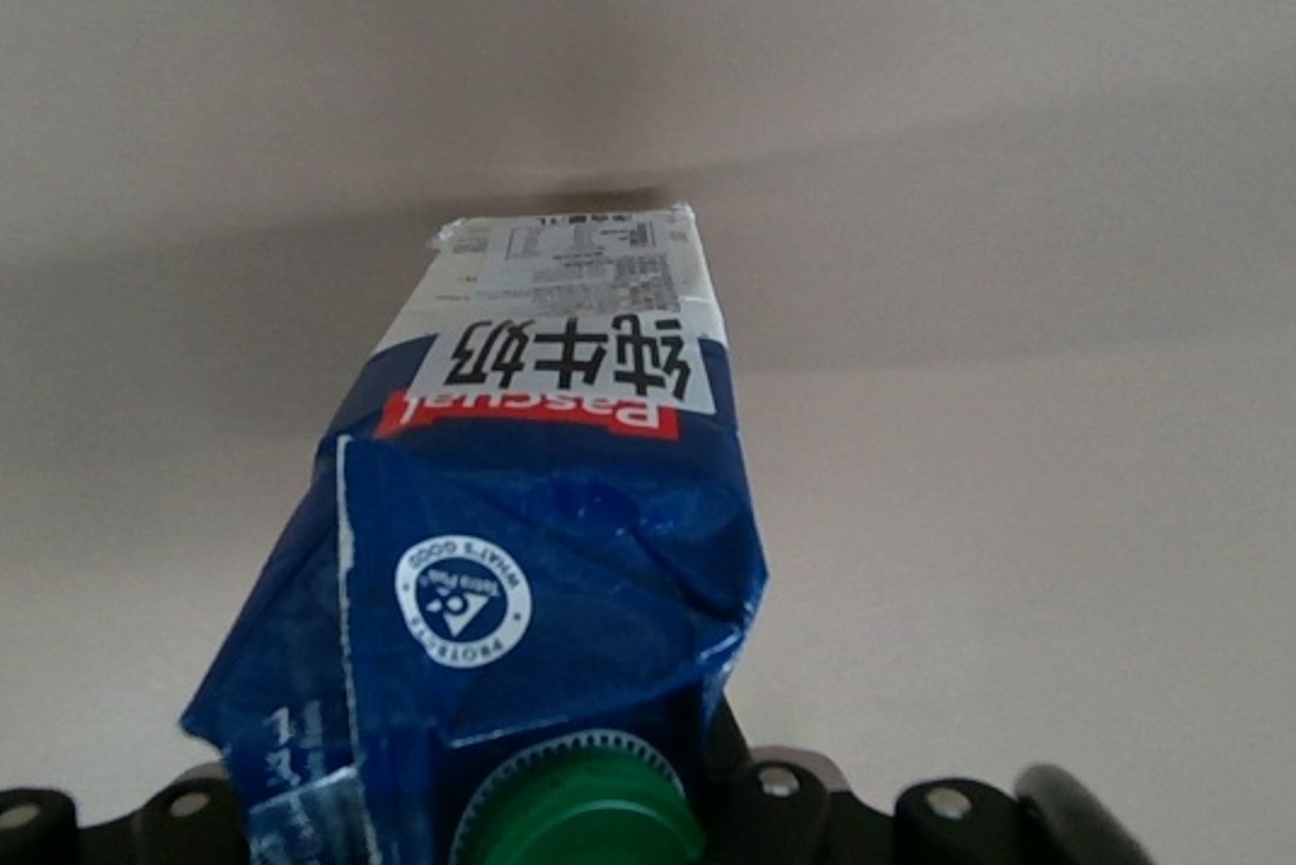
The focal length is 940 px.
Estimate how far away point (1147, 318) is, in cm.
31.9
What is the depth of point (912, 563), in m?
0.39
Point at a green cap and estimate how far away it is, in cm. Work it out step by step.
Pixel: (575, 837)
Endpoints: (459, 833), (701, 833)
Size in the image = 701 - 459 = 242 px
Actual size: about 2.9 cm
Distance from the camera = focal length * actual size / size in the image = 940 * 2.9 / 242 = 11.3 cm
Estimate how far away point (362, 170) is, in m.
0.30
